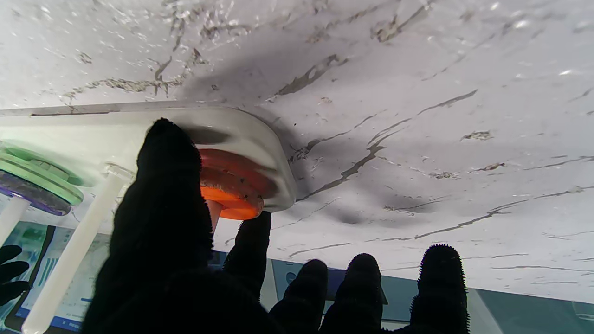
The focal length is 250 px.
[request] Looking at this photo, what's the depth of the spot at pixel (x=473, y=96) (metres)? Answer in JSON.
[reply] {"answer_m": 0.076}
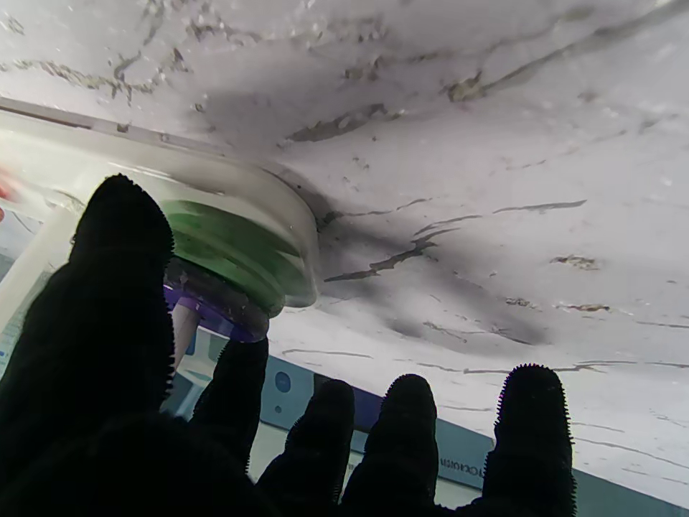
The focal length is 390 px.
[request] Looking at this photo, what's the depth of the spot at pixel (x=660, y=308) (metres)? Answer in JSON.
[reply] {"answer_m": 0.103}
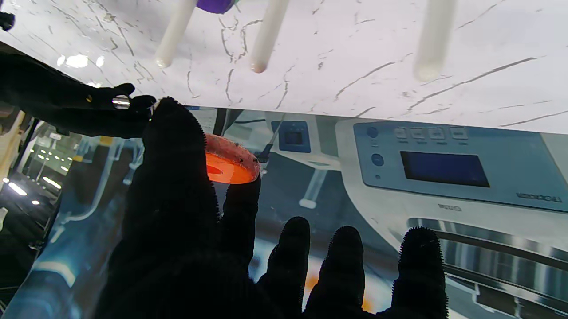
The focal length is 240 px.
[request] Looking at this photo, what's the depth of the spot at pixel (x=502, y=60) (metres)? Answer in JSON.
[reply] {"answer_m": 0.182}
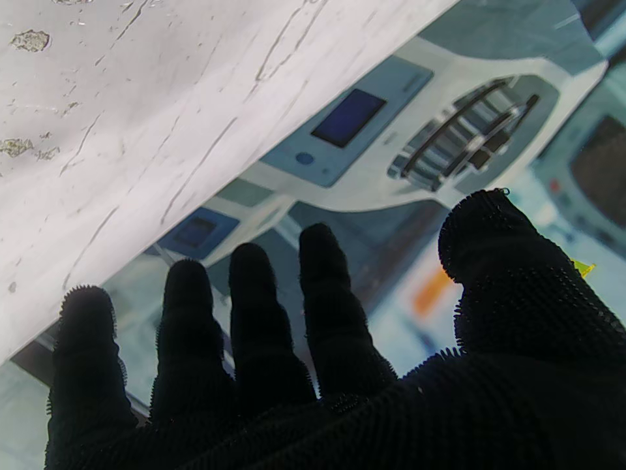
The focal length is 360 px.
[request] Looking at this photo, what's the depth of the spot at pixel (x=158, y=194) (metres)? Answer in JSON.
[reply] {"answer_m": 0.211}
